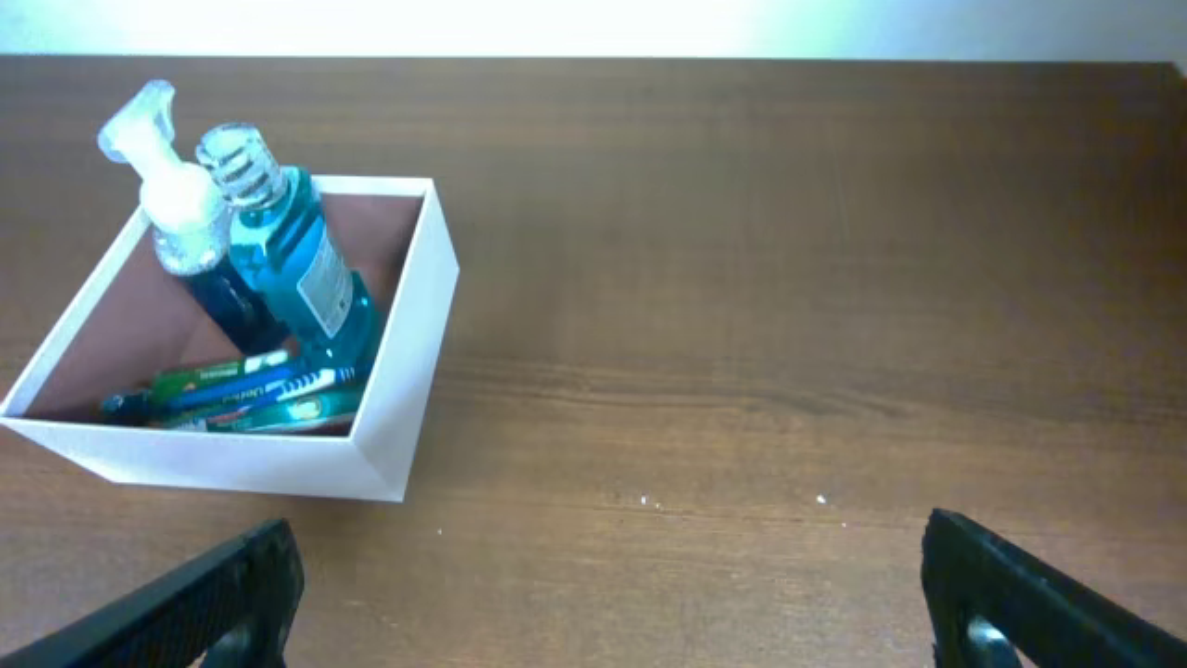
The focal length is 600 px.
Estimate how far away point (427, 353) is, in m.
0.408
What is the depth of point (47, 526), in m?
0.371
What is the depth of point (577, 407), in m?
0.408
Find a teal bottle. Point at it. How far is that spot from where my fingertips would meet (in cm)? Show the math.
Where the fingertips would meet: at (586, 553), depth ≈ 9.5 cm
Teal bottle: at (286, 258), depth ≈ 33.6 cm
Ahead = object depth - fingertip depth = 33.6 - 9.5 = 24.1 cm
Right of the fingertips ≈ -16.9 cm
Down from the fingertips ≈ -7.6 cm
Distance = √(ahead² + right² + down²) = √(24.1² + (-16.9)² + (-7.6)²) = 30.4 cm
